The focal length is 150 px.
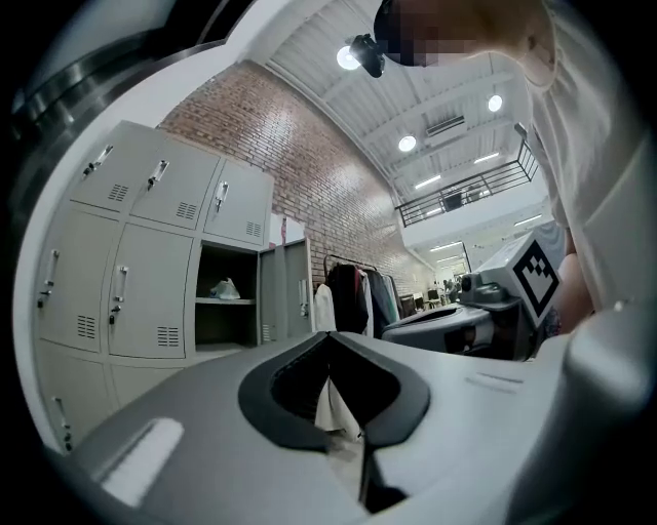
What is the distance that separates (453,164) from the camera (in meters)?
4.097

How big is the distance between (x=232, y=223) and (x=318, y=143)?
2452mm

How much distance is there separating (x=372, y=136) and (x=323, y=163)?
306.5 cm

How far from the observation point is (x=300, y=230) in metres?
1.455

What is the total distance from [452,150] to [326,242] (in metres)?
5.579

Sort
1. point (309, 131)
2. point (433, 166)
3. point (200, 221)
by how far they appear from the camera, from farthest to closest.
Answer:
point (433, 166) > point (309, 131) > point (200, 221)

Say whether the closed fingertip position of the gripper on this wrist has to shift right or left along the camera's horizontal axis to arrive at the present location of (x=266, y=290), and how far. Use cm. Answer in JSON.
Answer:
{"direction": "left", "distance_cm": 26.6}

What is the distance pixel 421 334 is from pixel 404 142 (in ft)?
16.655

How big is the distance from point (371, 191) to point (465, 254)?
2.497 m

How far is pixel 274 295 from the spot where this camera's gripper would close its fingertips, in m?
0.527

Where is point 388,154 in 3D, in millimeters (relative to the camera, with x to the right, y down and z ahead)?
(1977, -3536, 4344)

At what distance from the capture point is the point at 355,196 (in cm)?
271.0

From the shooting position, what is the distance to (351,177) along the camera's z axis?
2.810 m

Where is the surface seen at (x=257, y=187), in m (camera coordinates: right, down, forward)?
(-0.373, -0.387, 0.723)

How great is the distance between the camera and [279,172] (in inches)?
56.13

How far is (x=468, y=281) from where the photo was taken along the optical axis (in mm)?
145

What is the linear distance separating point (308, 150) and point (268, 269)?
2.076m

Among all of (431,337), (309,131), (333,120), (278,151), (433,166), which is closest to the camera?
(431,337)

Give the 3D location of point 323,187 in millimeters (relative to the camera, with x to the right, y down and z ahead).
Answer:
(-65, -1003, 1979)

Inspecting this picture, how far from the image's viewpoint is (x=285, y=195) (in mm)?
1421

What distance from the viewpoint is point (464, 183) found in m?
3.621

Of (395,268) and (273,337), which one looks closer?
(273,337)

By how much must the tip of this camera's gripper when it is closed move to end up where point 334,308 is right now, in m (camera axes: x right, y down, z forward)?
(0.033, 0.302, 1.022)

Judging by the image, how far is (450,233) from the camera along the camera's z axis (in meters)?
3.530

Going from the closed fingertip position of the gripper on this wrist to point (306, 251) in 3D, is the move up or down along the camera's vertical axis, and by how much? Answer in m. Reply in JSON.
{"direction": "up", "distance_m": 0.088}

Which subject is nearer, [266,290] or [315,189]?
[266,290]

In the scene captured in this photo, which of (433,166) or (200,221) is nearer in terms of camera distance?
(200,221)
